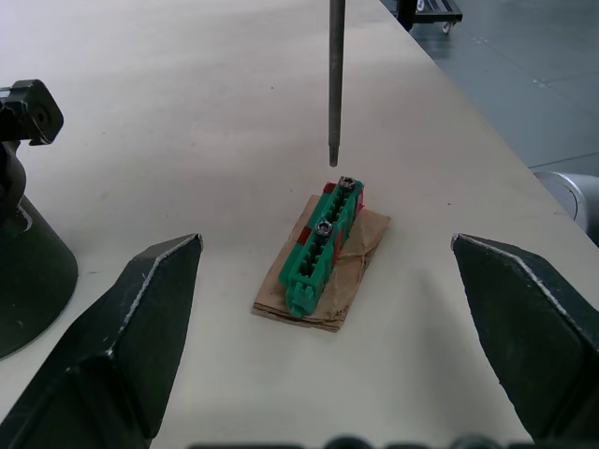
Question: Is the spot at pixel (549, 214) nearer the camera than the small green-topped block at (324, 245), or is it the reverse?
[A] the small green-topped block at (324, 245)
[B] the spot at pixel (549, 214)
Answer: [A] the small green-topped block at (324, 245)

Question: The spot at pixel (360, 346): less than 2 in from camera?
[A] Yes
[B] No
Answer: [B] No

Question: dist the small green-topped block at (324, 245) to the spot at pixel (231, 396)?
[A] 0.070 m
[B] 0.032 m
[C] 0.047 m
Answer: [C] 0.047 m

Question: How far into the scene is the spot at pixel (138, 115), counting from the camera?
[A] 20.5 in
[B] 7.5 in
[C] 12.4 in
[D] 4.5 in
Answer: [B] 7.5 in

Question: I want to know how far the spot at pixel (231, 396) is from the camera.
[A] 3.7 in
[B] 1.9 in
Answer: [A] 3.7 in

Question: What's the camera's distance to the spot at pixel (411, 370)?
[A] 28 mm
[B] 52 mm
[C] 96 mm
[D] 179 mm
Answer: [C] 96 mm

